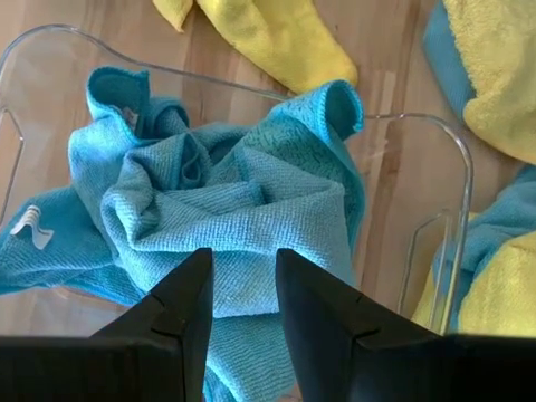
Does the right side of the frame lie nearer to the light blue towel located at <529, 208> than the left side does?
Yes

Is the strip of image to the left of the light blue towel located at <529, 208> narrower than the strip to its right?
No

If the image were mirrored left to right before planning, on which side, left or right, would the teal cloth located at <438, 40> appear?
Left

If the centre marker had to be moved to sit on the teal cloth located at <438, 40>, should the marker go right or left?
Right

